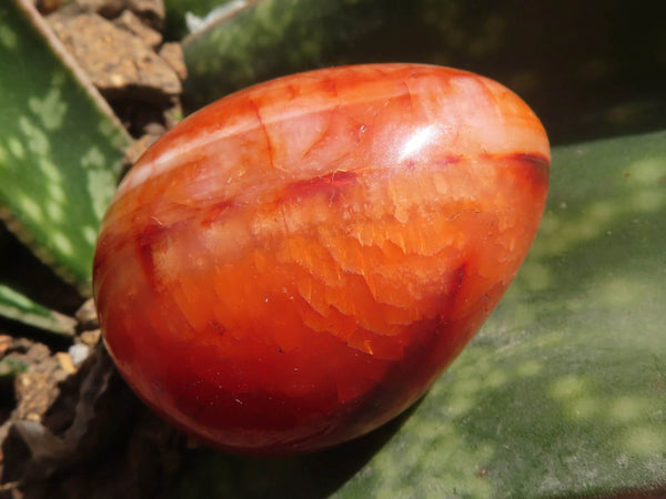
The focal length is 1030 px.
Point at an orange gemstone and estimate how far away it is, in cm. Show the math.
Position in the image: (318, 251)
Edges: (121, 370), (534, 118)
Span in pixels = √((534 - 121)² + (370 - 118)²) = 484 px
True span ≈ 5.7 cm
Depth = focal length · true span / span in pixels = 1030 · 5.7 / 484 = 12.1 cm
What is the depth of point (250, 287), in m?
0.119
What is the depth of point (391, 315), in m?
0.121
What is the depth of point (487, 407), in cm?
13.4
